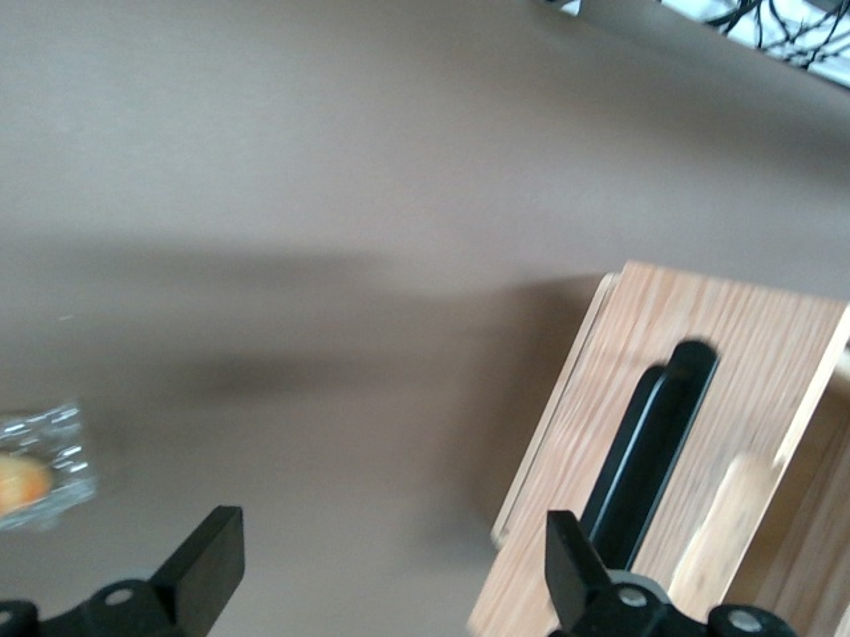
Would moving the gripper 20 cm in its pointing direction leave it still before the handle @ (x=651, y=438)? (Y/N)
N
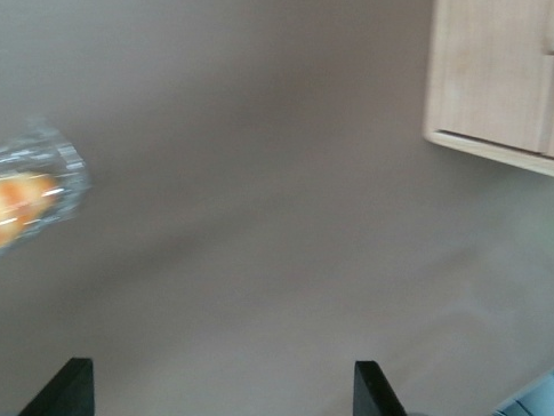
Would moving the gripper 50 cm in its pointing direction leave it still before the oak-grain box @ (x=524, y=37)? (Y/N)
N
